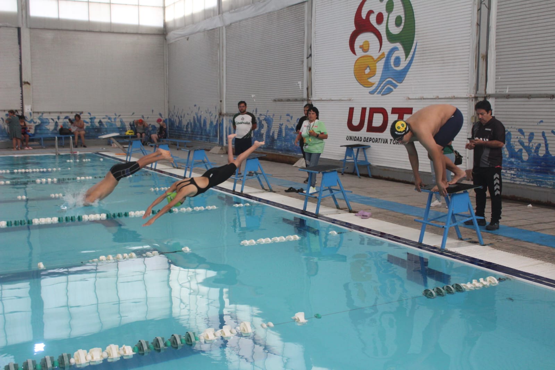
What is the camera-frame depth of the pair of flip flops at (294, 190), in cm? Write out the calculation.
Edges: (284, 190), (303, 190)
Physical size across the view ≈ 37.7 cm
Apparent size = 303 − 284 = 19 px
Focal length ≈ 500 px
Distance from the camera = focal length × physical size / apparent size = 500 × 37.7 / 19 = 992.1 cm
